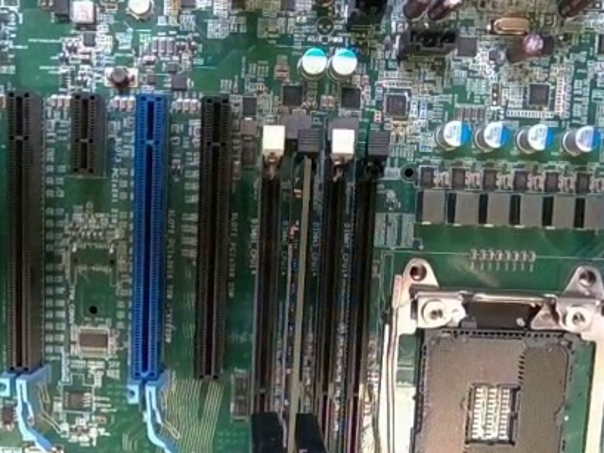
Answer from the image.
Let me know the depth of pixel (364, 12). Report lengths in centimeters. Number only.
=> 18.1
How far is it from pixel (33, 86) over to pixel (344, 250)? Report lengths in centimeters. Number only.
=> 11.5
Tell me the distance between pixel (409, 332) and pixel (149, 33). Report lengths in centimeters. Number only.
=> 13.0
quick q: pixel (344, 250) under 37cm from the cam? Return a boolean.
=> true
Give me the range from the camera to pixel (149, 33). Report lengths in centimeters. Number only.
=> 18.8
